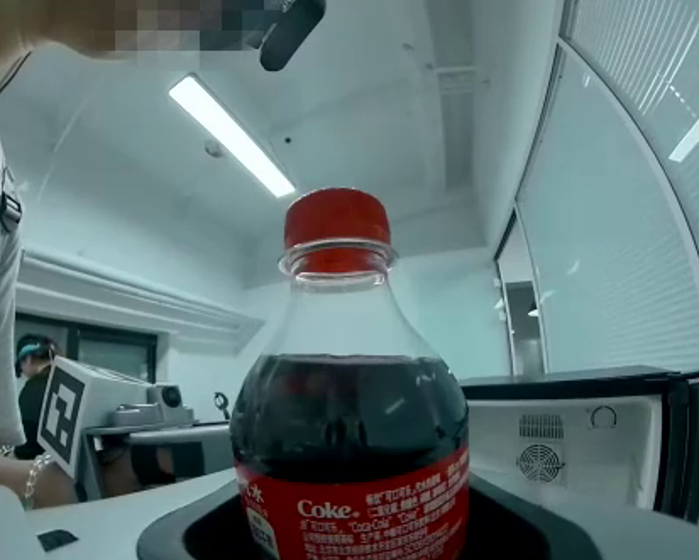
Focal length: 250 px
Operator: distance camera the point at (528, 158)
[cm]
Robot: 122.3 cm
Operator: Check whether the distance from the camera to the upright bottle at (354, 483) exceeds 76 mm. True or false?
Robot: false
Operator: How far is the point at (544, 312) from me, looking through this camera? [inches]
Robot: 49.3 in
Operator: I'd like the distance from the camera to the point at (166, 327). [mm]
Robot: 2283 mm
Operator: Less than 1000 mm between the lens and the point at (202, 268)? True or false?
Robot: false
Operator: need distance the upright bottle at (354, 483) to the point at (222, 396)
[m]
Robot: 2.806 m
